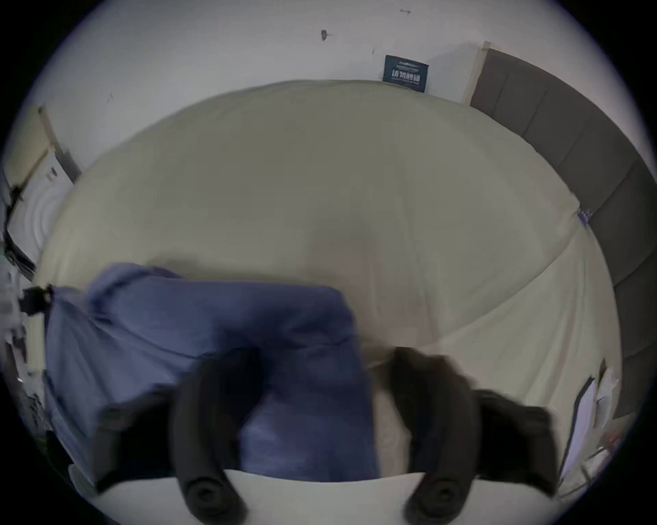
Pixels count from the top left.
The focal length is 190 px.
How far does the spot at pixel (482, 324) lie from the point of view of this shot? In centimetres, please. About 12.7 cm.
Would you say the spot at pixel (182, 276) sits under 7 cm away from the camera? no
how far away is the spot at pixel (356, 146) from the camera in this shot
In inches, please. It's roughly 10.2 in from the lens.
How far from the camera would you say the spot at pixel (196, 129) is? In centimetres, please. I'd estimate 36.8 cm.
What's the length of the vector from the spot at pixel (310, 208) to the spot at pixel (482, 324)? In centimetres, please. Best guess: 19.9 cm.
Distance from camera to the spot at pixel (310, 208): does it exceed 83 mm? yes
